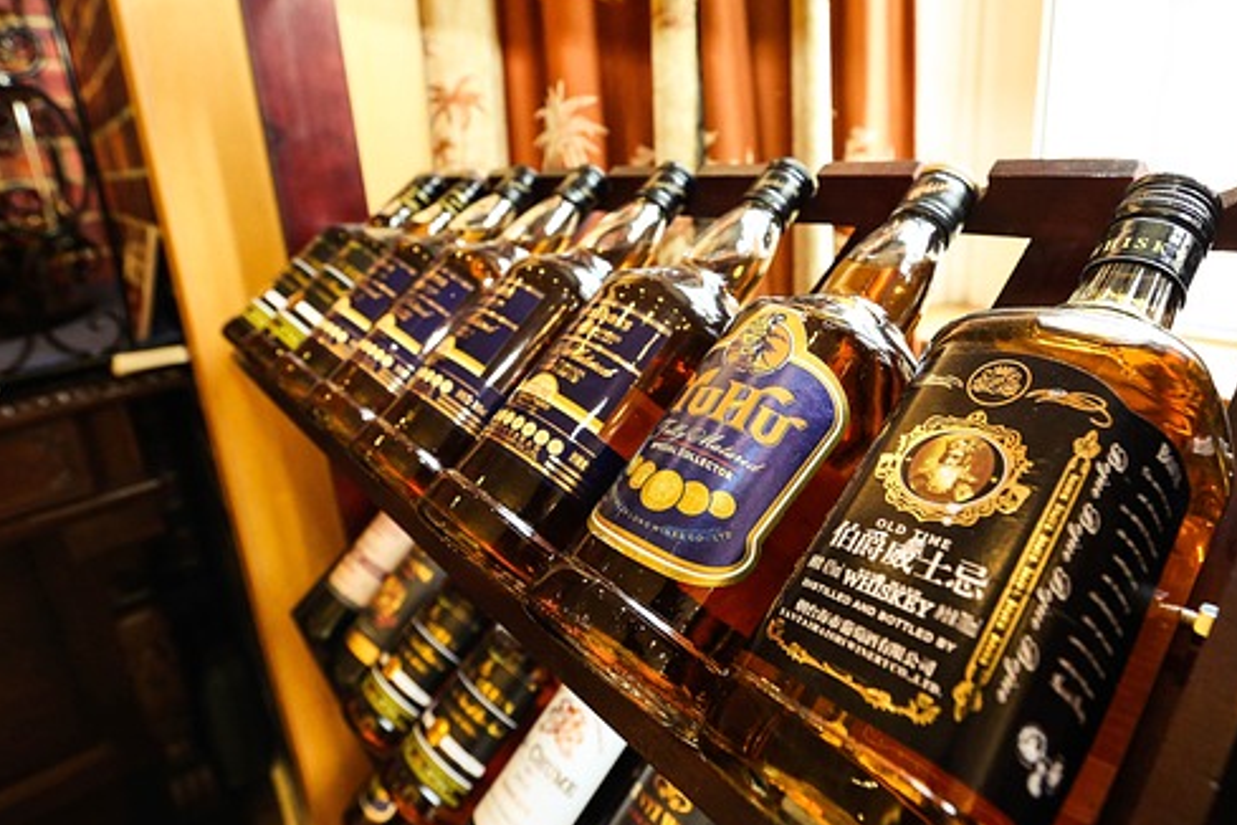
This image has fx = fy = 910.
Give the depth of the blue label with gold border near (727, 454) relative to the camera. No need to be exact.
I'd say 12 inches.
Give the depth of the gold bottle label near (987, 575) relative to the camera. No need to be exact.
I'd say 10 inches.
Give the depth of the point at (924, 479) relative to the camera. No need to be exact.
I'd say 10 inches.
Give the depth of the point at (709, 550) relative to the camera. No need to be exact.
I'd say 12 inches.
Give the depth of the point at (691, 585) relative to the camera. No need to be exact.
I'd say 12 inches.
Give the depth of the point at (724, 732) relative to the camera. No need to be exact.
I'd say 11 inches.
